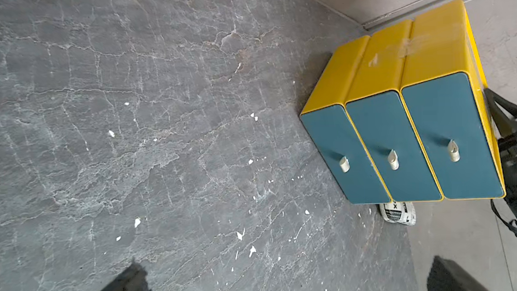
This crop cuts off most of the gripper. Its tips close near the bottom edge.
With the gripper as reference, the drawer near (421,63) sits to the right.
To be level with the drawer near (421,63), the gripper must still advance 29 cm.
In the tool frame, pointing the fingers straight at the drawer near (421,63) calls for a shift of 16 cm to the right and 3 cm down.
